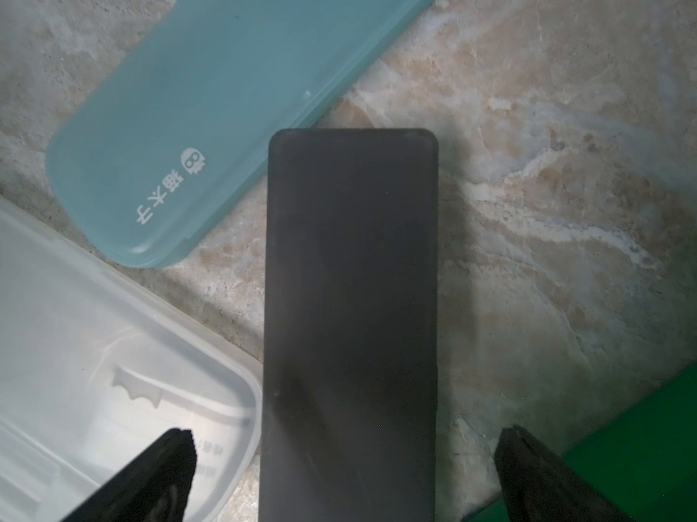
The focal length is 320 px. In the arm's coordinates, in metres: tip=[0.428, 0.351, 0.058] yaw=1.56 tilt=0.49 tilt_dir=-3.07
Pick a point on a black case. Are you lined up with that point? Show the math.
Black case: pixel (350, 277)
Spot straight below the gripper: (343, 409)
Offset right in the image: about 0.003 m
Offset up in the image: about 0.046 m
Image right, in the arm's axes = (cos(yaw), sin(yaw)) = (cos(1.56), sin(1.56)) = (0.011, 1.000)
Image up, in the arm's axes = (-sin(yaw), cos(yaw)) = (-1.000, 0.011)
Move = offset right * image right + offset up * image up = 0.003 * (0.011, 1.000) + 0.046 * (-1.000, 0.011) = (-0.046, 0.004) m
Goal = tip + move = (0.428, 0.351) + (-0.046, 0.004) = (0.382, 0.355) m
Distance to move = sqrt((-0.046)^2 + 0.004^2) = 0.046 m
Lined up (within 0.02 m)? 0.046 >= 0.02, so no
